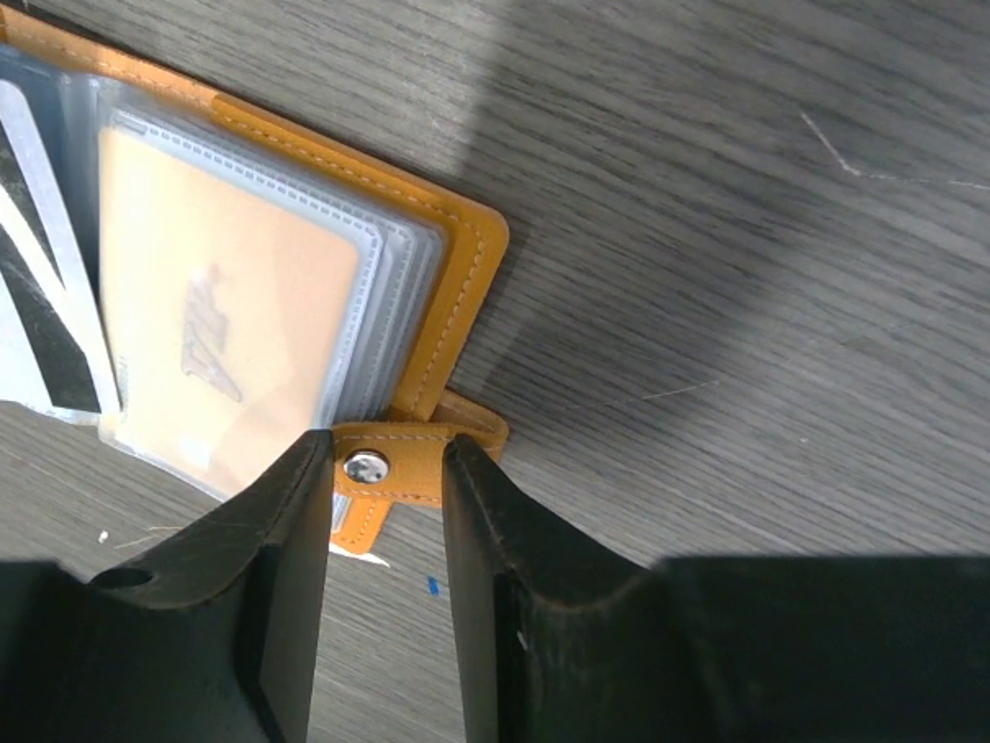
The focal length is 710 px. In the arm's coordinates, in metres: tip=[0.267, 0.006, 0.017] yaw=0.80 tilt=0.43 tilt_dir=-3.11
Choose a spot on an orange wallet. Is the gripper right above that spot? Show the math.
Orange wallet: at (432, 413)
Spot straight below the gripper: (383, 446)
Error right in the image ~ 0.010 m
Error up in the image ~ 0.007 m
Image right, in the arm's axes = (cos(yaw), sin(yaw)) = (cos(0.80), sin(0.80)) = (0.697, 0.717)
Image up, in the arm's axes = (-sin(yaw), cos(yaw)) = (-0.717, 0.697)
Move = error right * image right + error up * image up = 0.010 * (0.697, 0.717) + 0.007 * (-0.717, 0.697) = (0.002, 0.012) m
Goal = tip + move = (0.267, 0.006) + (0.002, 0.012) = (0.269, 0.018) m
Distance to move = sqrt(0.002**2 + 0.012**2) = 0.012 m
Lined up (within 0.02 m)? 0.012 < 0.02, so yes
